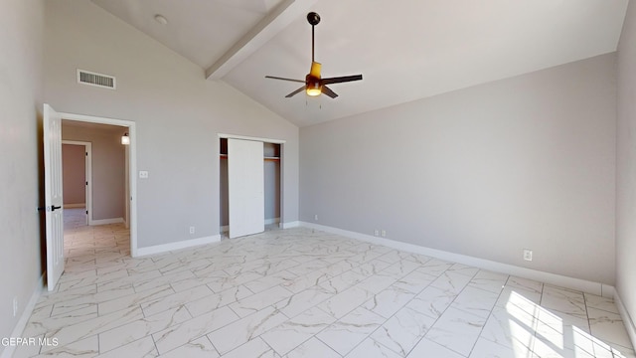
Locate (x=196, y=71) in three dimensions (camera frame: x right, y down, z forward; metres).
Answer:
(-2.33, -2.06, 4.78)

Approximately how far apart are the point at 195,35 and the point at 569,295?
6097mm

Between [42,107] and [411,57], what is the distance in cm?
495

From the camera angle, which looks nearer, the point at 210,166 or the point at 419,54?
the point at 419,54

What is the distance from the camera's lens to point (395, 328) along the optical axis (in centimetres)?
227

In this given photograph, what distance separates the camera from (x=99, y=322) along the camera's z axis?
2.35 meters

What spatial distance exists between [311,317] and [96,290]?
264 cm

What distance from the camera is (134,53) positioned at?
4145 mm

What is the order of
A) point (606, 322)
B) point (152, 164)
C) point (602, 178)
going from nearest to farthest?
point (606, 322), point (602, 178), point (152, 164)

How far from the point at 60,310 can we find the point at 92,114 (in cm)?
274

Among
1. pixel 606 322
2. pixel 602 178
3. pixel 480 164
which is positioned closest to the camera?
pixel 606 322

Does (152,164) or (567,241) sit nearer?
(567,241)

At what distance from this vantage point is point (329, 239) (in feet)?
17.6

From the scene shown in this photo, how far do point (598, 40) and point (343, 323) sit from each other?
3963mm

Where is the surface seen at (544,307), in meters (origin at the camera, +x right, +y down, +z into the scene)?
(2.38, 1.35, 2.62)

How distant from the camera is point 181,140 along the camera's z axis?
4.64 m

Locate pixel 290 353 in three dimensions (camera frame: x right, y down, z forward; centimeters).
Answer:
(-21, 136, 195)

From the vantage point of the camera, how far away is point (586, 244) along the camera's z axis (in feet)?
9.58

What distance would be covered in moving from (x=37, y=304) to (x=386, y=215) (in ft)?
15.9

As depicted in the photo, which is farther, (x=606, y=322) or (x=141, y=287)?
(x=141, y=287)

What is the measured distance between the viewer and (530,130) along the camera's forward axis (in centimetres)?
323

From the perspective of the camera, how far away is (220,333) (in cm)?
219

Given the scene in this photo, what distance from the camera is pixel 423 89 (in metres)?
4.02
